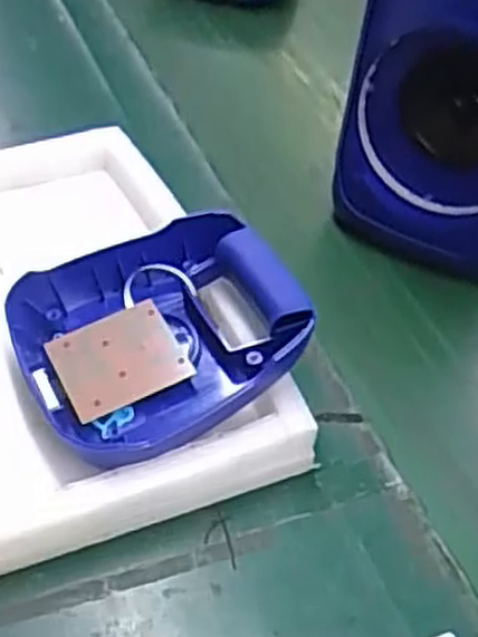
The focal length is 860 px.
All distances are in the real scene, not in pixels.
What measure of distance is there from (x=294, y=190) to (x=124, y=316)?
1.163 ft

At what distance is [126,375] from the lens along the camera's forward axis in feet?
1.766

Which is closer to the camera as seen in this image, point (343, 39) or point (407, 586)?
point (407, 586)

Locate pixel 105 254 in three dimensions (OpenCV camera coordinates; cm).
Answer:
(-9.2, -4.3, 59.5)

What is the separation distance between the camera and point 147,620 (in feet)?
1.536

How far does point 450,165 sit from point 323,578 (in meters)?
0.347

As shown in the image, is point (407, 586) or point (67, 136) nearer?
point (407, 586)

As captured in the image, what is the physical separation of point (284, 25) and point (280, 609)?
69.9cm

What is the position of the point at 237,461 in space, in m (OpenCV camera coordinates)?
(-0.001, 0.086, 0.511)

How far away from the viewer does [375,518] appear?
0.535 m

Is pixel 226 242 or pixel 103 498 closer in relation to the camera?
pixel 103 498

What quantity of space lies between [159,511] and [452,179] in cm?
36.0

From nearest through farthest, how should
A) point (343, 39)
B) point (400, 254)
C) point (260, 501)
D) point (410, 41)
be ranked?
point (260, 501) → point (410, 41) → point (400, 254) → point (343, 39)

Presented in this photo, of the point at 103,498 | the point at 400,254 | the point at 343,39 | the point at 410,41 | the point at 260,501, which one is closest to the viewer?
the point at 103,498

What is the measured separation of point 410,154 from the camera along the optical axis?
701mm

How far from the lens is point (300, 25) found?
0.971m

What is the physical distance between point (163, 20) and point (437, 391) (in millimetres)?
614

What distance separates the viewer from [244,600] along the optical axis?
0.482m

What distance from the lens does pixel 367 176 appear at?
2.336 feet

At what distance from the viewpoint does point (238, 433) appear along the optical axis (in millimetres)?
517

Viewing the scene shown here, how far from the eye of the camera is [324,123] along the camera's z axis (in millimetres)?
884

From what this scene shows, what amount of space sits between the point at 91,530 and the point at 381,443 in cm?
20.5

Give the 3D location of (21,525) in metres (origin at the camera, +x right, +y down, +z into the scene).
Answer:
(-0.121, 0.115, 0.459)
